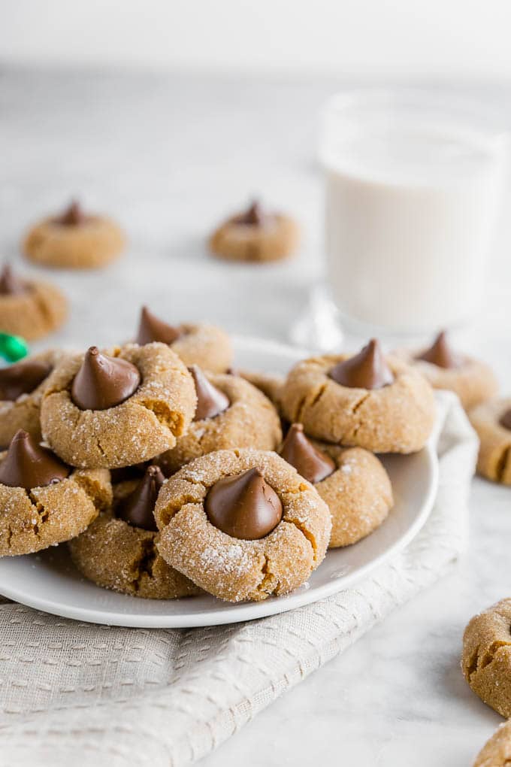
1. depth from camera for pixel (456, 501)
The depth is 47.0 cm.
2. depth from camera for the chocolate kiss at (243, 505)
The depth is 39.3 cm.
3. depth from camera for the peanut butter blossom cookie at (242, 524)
The depth is 39.5 cm.
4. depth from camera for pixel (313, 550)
The depth is 39.7 cm.
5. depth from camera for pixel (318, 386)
The depth is 45.0 cm.
